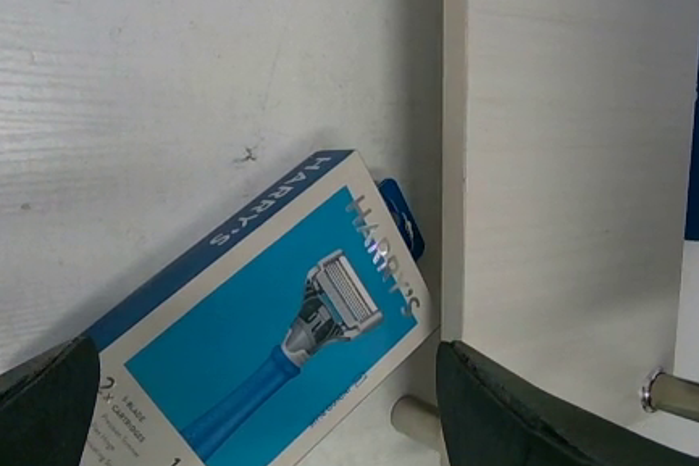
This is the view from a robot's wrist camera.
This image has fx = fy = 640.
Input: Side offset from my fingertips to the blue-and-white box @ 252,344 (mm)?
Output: Left 14 mm.
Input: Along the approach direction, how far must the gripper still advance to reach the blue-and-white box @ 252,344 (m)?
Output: 0.080 m.
